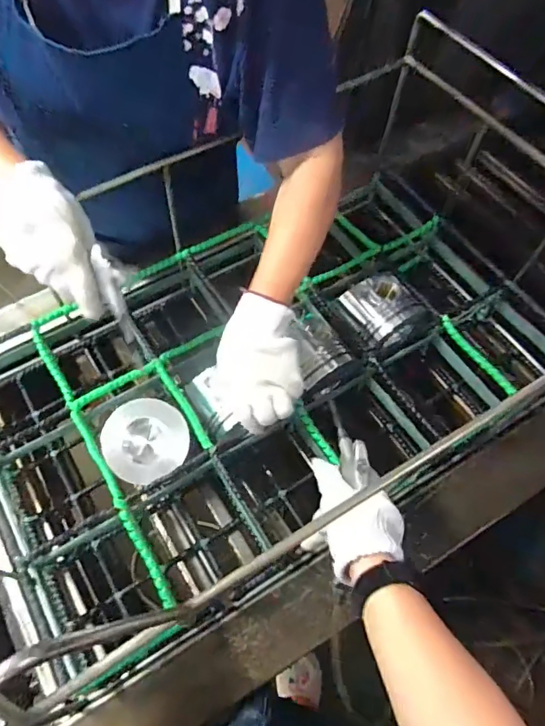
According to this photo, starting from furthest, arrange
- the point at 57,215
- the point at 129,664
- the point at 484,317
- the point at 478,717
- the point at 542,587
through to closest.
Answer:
the point at 542,587, the point at 484,317, the point at 129,664, the point at 57,215, the point at 478,717

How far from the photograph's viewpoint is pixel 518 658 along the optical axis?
3.558ft

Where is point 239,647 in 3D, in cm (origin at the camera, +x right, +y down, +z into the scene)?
(-4.1, 34.5, 55.5)

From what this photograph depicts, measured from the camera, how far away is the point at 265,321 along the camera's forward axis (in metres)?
0.586

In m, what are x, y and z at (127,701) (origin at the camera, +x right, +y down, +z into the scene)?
(-0.169, 0.394, 0.520)

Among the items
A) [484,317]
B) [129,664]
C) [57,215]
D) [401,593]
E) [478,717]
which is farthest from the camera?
[484,317]

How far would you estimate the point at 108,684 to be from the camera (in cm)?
55.0

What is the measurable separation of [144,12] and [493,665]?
1356 millimetres

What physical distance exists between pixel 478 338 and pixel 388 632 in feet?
1.955

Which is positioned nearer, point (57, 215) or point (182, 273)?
point (57, 215)

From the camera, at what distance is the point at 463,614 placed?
1.131 meters

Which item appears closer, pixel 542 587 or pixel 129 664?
pixel 129 664

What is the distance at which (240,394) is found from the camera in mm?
589

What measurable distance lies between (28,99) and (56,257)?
0.760ft

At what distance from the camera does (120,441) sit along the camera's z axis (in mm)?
616

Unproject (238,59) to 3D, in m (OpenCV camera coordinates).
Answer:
(-0.039, -0.325, 0.544)

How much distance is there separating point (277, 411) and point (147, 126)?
15.72 inches

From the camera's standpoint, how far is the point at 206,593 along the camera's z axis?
37.7 cm

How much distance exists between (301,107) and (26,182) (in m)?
0.309

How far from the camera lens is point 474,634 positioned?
3.628ft

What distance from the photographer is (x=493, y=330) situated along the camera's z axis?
33.47 inches

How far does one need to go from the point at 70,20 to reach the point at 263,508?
2.042 feet
